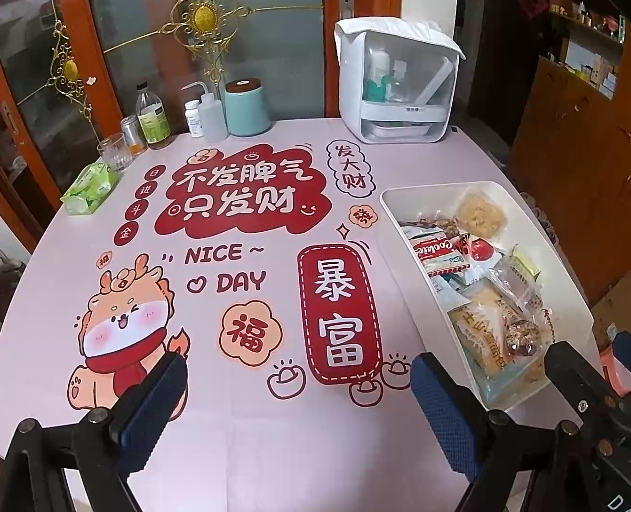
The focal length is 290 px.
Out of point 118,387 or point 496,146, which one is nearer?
point 118,387

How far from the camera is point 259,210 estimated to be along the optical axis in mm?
492

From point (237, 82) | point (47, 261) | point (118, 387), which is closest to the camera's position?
point (118, 387)

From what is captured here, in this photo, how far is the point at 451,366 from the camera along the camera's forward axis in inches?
10.37

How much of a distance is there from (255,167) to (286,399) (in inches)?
18.12

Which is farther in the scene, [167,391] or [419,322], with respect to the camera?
[419,322]

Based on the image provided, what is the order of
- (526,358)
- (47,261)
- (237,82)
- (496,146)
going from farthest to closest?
(496,146) → (237,82) → (47,261) → (526,358)

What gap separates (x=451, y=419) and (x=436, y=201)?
1.327 feet

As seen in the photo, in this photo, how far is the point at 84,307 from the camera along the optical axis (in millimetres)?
359

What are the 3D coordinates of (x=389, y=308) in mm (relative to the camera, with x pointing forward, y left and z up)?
(371, -99, -68)

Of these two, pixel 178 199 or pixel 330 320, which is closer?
pixel 330 320

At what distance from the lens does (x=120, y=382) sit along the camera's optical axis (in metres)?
0.291

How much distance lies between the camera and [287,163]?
1.926ft

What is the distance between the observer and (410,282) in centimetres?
34.4

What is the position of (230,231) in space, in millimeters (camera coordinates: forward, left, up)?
(460, 138, 42)

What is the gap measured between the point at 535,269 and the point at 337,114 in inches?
25.29

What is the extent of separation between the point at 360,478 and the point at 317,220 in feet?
1.243

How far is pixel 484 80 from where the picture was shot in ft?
7.643

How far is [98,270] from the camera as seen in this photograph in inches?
16.05

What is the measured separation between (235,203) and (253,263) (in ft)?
0.487

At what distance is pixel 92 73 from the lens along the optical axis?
19.80 inches

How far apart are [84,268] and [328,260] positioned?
444 mm

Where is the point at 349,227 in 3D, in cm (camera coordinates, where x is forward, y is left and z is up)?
(46.6, -5.5, 4.7)
